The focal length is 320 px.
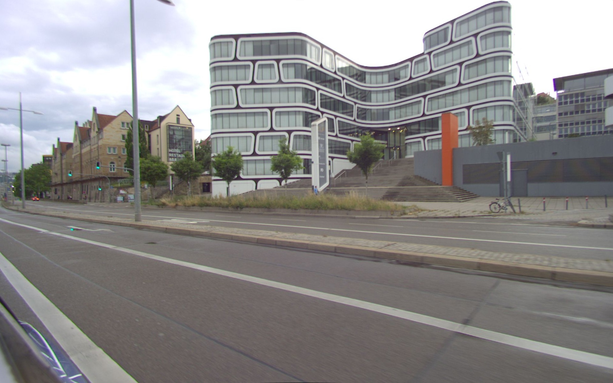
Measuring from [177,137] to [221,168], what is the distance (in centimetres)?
4921

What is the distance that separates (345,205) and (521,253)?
1450 cm

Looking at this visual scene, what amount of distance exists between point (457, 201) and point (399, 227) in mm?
15550

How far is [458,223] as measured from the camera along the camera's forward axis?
1661 cm

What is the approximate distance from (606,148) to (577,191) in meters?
4.29

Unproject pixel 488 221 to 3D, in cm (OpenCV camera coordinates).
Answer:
(986, 161, 1684)

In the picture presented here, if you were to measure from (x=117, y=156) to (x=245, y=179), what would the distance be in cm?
4100

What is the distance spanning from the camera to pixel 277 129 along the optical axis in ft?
159

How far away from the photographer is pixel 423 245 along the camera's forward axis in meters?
9.38

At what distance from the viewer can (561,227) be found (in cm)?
1372

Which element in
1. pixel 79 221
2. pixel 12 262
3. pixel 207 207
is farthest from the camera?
pixel 207 207

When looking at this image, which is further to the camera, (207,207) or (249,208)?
(207,207)

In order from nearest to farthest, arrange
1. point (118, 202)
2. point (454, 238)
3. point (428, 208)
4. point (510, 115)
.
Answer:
point (454, 238)
point (428, 208)
point (510, 115)
point (118, 202)

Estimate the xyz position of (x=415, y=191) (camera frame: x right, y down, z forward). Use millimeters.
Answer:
(11522, 138, 32238)

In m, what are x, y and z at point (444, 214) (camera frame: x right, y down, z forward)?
(9.24, 1.48, 20.54)

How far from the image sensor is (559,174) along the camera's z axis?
3103 cm

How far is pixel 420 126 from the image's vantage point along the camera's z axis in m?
57.7

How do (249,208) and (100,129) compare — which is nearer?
(249,208)

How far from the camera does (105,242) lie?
1097cm

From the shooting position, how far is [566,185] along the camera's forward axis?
30.7 metres

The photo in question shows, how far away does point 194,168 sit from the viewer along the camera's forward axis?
38.8 metres

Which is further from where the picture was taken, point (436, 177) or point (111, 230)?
point (436, 177)

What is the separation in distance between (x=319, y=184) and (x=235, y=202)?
425 inches
